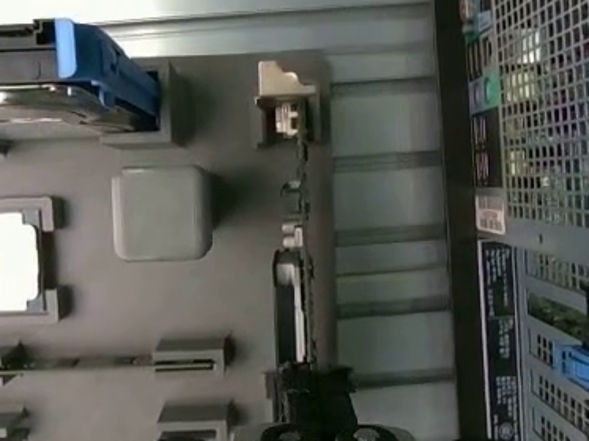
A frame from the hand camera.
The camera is 330 mm above the table.
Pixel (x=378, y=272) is 0 mm above the table.
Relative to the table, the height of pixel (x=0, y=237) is 23 mm.
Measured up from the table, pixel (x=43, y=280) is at 19 mm.
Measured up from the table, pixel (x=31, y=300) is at 20 mm.
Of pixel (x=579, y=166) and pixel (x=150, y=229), pixel (x=579, y=166) is lower.
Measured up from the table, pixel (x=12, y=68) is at 156 mm.
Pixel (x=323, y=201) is 0 mm above the table.
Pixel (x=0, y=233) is 23 mm above the table.
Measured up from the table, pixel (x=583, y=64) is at 128 mm.
